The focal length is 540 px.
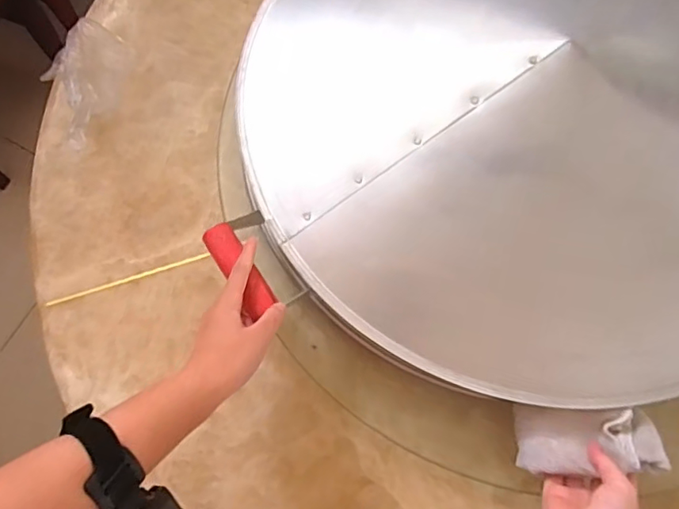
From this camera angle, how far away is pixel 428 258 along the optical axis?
554 mm

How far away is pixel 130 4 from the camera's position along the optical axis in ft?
2.388

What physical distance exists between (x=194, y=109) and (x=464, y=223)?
0.382 metres

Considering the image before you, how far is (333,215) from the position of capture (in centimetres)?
53.4

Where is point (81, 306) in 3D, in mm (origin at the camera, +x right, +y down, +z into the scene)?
(-303, 60, 614)

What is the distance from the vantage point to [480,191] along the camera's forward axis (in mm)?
532

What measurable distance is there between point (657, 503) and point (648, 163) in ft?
1.134

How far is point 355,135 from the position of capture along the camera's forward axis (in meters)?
0.544

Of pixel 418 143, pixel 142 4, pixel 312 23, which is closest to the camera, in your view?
pixel 418 143

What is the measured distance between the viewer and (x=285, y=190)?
1.784ft

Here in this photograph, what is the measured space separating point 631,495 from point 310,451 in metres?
0.287

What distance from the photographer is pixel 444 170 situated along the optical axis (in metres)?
0.526

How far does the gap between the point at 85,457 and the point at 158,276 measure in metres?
0.307

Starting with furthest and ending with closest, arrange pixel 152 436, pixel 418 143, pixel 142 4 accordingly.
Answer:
pixel 142 4 → pixel 418 143 → pixel 152 436

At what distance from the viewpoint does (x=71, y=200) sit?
0.648 meters

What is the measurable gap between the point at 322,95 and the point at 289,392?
0.321m

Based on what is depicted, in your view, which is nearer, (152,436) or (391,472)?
(152,436)

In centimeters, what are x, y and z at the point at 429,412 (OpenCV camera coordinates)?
(9.3, 16.7, 60.5)

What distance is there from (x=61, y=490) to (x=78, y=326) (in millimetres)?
316

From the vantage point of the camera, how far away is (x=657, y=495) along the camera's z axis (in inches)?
23.85

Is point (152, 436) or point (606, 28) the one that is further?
point (606, 28)

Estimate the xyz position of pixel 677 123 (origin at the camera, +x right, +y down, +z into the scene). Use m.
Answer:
(0.321, -0.127, 0.545)
